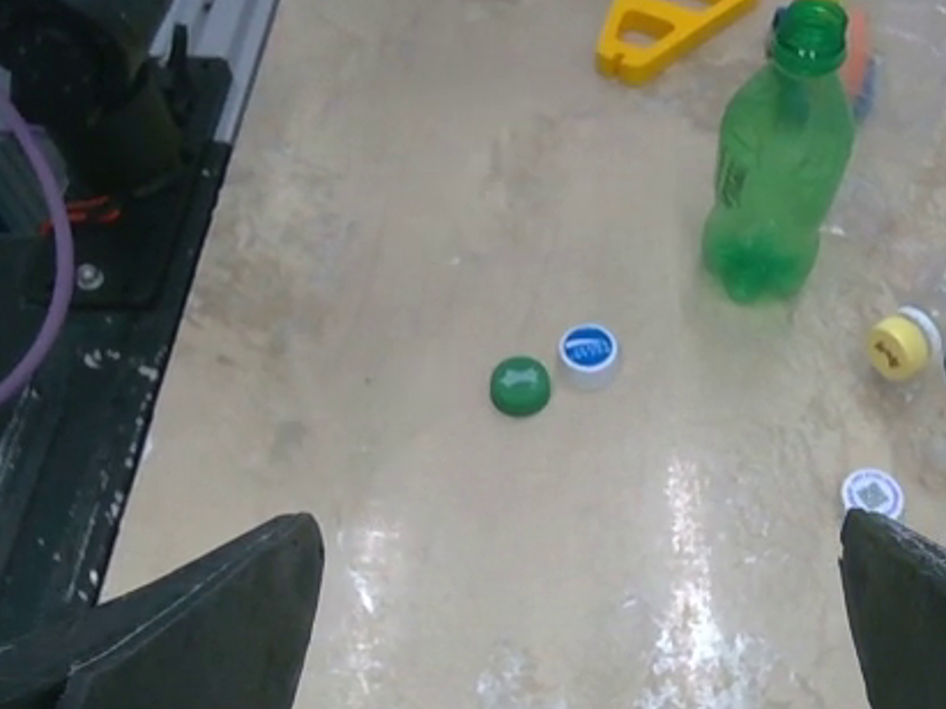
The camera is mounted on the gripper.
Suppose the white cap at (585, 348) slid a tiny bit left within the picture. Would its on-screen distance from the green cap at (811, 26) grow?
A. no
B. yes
B
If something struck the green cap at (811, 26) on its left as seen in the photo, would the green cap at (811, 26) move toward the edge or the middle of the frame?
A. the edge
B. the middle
A
